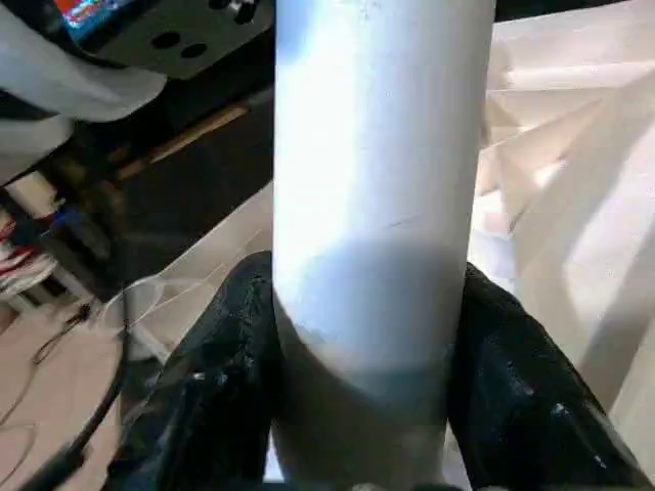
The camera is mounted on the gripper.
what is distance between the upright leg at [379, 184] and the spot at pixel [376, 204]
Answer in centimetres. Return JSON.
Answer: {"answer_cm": 0.3}
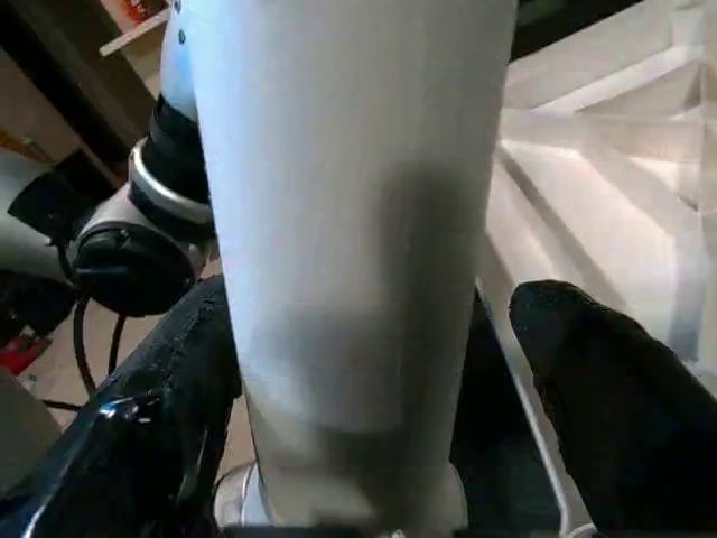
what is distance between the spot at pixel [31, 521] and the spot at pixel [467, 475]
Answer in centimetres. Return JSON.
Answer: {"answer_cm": 21.7}
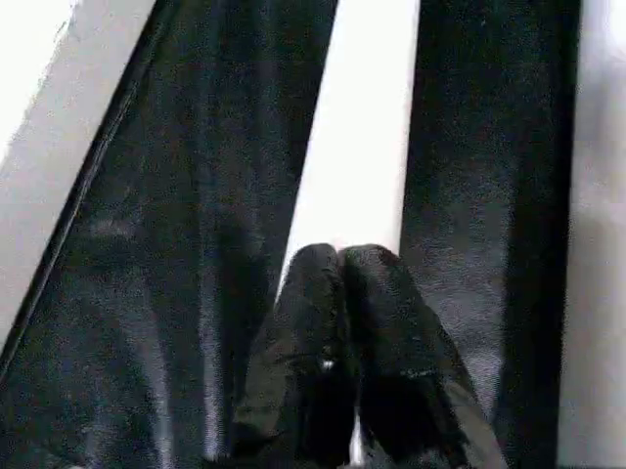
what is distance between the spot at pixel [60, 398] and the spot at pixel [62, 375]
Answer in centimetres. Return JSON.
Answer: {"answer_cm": 0.9}
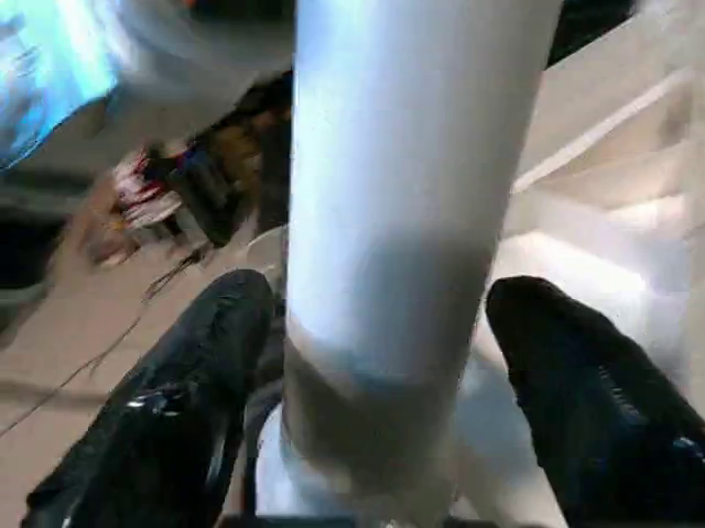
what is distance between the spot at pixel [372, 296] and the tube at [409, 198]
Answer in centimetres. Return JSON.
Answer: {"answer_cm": 1.7}
